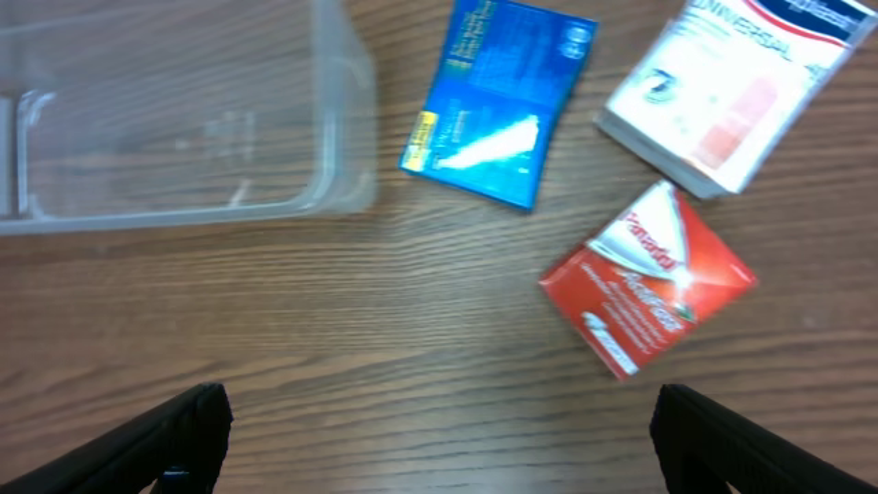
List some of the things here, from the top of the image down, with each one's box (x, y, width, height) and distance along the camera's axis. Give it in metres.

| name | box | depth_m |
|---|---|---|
| clear plastic container | [0, 0, 376, 235] | 0.341 |
| blue box | [399, 0, 199, 211] | 0.250 |
| red box | [541, 181, 216, 199] | 0.237 |

